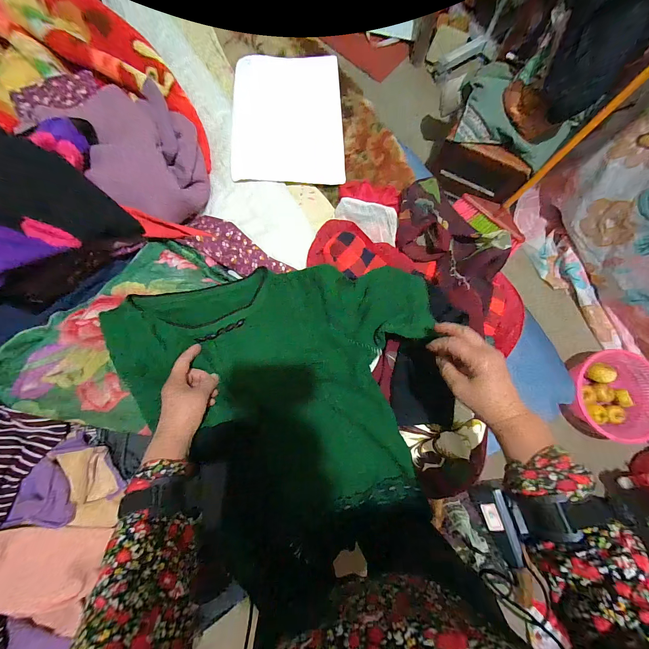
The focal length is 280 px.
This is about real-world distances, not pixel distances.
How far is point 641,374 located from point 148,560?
1.57 meters

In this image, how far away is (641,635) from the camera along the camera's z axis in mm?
207

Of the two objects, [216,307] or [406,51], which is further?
[406,51]

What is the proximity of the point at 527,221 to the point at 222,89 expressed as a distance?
1261mm

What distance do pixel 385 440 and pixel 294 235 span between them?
15.42 inches

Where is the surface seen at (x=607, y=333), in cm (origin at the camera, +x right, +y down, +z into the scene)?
(116.6, 3.6, 117.3)

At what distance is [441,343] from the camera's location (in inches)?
14.18

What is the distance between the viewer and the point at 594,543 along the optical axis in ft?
0.79

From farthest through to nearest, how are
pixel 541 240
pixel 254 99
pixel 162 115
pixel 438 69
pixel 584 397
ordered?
pixel 438 69, pixel 541 240, pixel 584 397, pixel 254 99, pixel 162 115

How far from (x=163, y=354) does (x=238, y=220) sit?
0.26 meters

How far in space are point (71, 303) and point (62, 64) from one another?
0.50 meters

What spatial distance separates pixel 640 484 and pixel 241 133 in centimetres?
172.3

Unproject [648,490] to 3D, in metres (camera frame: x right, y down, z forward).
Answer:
(1.181, 0.605, 1.037)

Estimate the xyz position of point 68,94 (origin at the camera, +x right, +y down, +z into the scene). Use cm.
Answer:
(-47.4, -42.5, 52.6)

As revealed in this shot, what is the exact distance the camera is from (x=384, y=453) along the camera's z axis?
0.46 m

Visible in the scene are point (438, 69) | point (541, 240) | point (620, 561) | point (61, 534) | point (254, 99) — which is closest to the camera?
point (620, 561)

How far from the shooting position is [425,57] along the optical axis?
54.09 inches

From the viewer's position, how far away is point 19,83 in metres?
0.57

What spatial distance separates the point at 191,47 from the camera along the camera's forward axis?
62.0cm

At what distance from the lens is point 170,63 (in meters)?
0.60

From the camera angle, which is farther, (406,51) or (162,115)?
(406,51)

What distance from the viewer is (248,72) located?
23.53 inches
